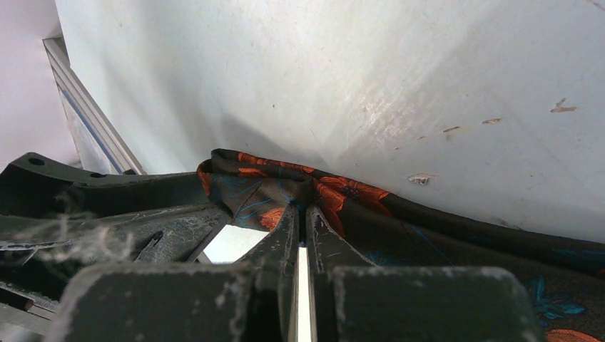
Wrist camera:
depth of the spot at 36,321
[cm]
Roughly 14.8 centimeters.
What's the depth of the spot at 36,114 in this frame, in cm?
Roughly 46.9 centimeters.
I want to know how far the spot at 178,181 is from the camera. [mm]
Roughly 191 millimeters.
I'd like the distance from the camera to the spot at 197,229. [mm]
Roughly 164 millimeters.
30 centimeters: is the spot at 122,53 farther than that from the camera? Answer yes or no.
No.
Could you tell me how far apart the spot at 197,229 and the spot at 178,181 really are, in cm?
Roughly 4.3 centimeters.
